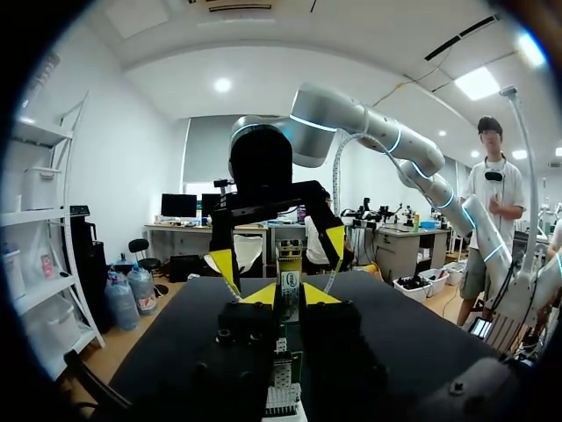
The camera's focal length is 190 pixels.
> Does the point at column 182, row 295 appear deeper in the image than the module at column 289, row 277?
yes
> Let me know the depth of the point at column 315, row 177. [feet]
9.9 feet
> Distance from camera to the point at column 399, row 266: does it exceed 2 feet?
yes
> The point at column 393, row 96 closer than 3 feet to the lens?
no
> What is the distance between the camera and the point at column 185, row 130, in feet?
8.9 feet
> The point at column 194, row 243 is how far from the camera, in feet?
8.5 feet
